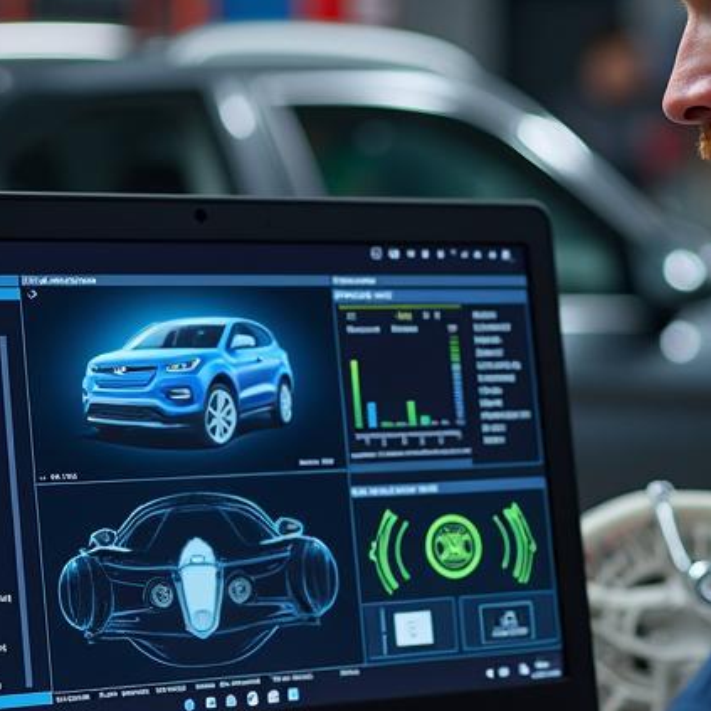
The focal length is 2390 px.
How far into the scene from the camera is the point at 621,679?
240 cm

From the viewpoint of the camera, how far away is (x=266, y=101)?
464 centimetres

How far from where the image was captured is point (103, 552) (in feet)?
5.56

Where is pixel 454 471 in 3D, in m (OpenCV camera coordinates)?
(0.08, 0.09, 1.88)

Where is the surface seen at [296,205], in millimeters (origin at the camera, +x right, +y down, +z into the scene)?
(-46, -116, 1862)

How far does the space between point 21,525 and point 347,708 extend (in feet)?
1.00

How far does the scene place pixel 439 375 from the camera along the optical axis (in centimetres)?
190

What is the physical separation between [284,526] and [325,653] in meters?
0.10

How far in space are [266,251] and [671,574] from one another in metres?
0.77

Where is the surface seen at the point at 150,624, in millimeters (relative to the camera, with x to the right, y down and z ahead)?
(-147, 193, 1714)

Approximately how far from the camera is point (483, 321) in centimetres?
194

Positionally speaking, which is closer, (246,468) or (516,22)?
(246,468)

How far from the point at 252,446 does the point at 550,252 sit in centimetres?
35

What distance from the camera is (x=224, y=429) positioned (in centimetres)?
177

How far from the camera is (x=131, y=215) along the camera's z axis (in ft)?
5.88

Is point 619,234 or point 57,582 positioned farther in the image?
point 619,234

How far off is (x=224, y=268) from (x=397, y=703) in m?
0.36

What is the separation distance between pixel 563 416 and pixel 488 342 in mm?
88

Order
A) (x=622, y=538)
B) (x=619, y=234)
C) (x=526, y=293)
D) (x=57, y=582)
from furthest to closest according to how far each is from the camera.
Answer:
(x=619, y=234) → (x=622, y=538) → (x=526, y=293) → (x=57, y=582)

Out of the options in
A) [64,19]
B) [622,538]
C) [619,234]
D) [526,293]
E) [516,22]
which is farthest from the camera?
[516,22]

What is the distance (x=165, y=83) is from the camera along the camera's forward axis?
4563 mm

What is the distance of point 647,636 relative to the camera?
7.96 feet

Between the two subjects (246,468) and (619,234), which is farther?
(619,234)
